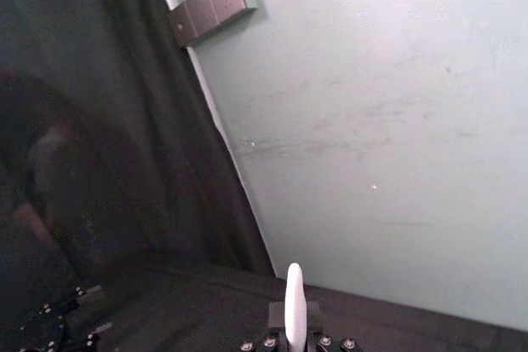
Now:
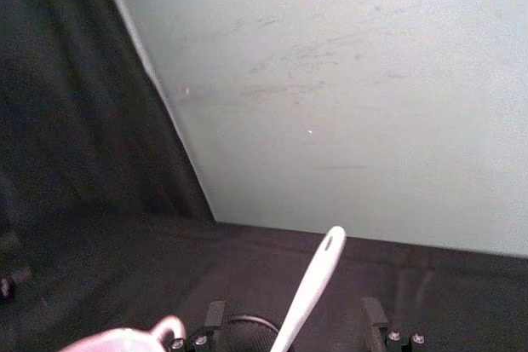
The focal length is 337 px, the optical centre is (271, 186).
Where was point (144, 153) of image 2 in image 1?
[209, 201]
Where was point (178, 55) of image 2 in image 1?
[245, 112]
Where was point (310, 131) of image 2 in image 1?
[374, 186]
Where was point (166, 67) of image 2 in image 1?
[233, 122]
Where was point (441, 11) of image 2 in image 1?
[518, 72]
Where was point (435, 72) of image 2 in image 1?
[513, 131]
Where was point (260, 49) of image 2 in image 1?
[324, 107]
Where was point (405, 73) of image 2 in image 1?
[478, 132]
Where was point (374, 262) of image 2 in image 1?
[454, 343]
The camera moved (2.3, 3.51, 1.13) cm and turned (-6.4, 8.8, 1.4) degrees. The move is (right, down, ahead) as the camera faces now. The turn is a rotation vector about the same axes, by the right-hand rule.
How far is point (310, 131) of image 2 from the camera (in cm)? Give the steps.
Same point in image 1: (374, 186)
Lens distortion: small
With the camera's turn undone = (374, 186) rotated by (6.4, -8.8, -1.4) degrees = (319, 147)
Parallax in y = 147 - 131 = 16 px
Pixels from centre = 147 - 186 = -39 px
Depth = (focal length * move down - pixels from centre * move ahead) / parallax = (337 * 3.51 - (-39) * 1.13) / 16 = (1182.87 - (-44.07)) / 16 = 1226.94 / 16 = 76.7 cm
